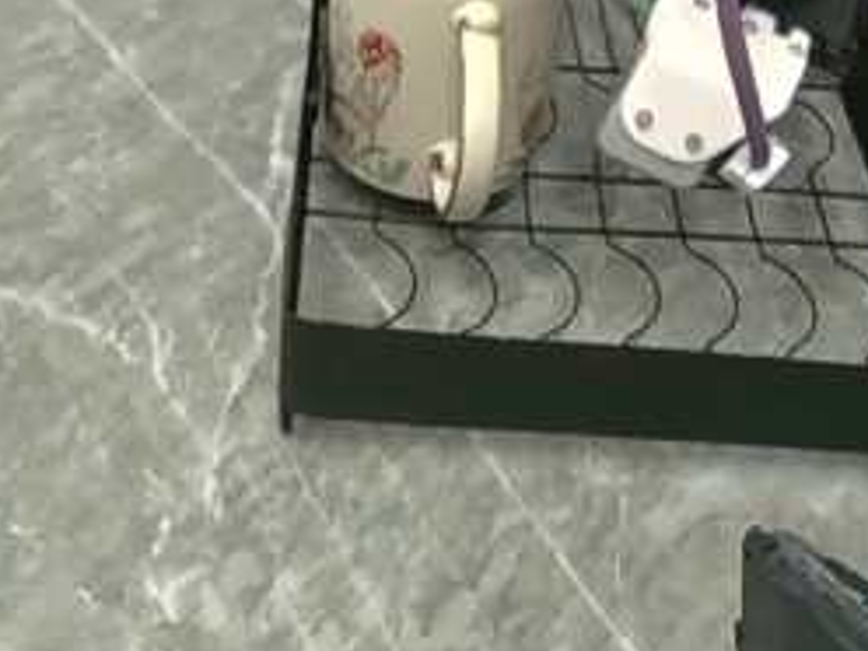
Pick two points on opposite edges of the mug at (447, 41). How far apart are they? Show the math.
Physical span ≈ 9.8 cm
Endpoints: (329, 18), (556, 63)
Span in the image = √((556 - 329)² + (63 - 18)²) = 231 px
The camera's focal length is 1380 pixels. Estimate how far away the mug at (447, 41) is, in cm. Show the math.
Distance from the camera = focal length × physical span / span in the image = 1380 × 9.8 / 231 = 58.5 cm
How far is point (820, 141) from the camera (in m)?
0.686
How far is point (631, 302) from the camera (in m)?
0.601
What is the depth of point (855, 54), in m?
0.696
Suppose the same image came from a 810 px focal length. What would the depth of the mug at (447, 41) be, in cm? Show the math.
Distance from the camera = focal length × physical span / span in the image = 810 × 9.8 / 231 = 34.4 cm
